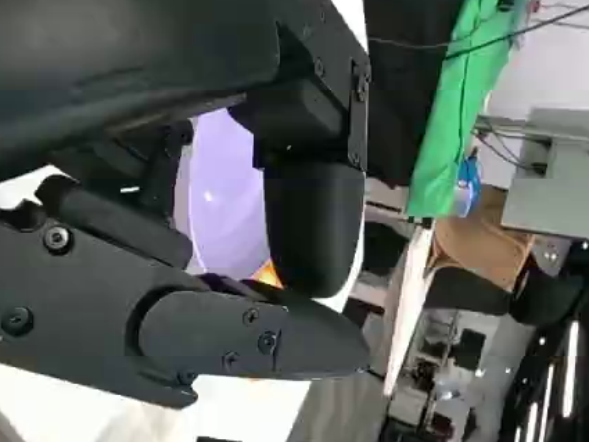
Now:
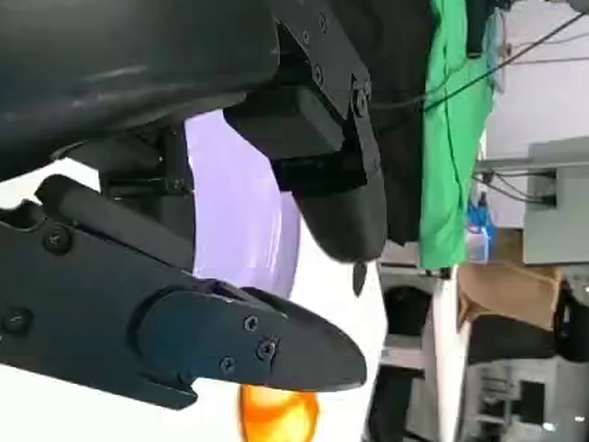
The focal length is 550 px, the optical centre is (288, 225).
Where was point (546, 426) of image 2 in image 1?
[477, 372]
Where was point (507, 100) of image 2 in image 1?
[520, 57]
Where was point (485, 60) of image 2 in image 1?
[513, 14]
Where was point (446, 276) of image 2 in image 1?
[427, 226]
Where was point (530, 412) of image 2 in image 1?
[465, 358]
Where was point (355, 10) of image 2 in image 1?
out of view
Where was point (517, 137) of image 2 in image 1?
[521, 98]
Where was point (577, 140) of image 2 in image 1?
[579, 113]
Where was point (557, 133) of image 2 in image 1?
[560, 101]
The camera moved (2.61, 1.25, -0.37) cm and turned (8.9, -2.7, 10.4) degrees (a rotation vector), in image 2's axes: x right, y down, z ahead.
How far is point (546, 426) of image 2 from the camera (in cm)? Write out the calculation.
In image 1: (477, 372)
Lens distortion: small
With the camera's turn undone = (477, 372) rotated by (-8.9, 2.7, -10.4) degrees = (550, 429)
Parallax in x = 550 - 546 = 4 px, too small to triangulate
Depth ≈ 495.2 cm
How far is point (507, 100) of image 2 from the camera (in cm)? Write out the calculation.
In image 1: (520, 57)
Lens distortion: small
With the camera's turn undone = (520, 57) rotated by (-8.9, 2.7, -10.4) degrees = (515, 104)
Parallax in x = 515 - 507 = 8 px, too small to triangulate
Depth ≈ 222.8 cm
